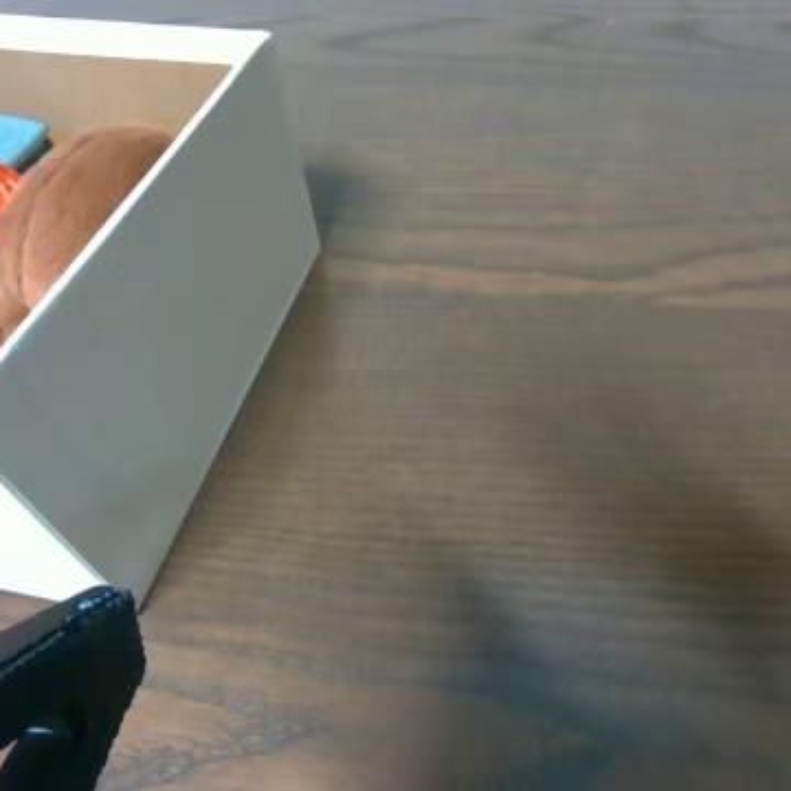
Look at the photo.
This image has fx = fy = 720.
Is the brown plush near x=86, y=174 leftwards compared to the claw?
Yes.

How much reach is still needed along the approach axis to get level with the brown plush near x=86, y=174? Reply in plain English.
The approach depth from the fingertips to the brown plush near x=86, y=174 is about 0.162 metres.

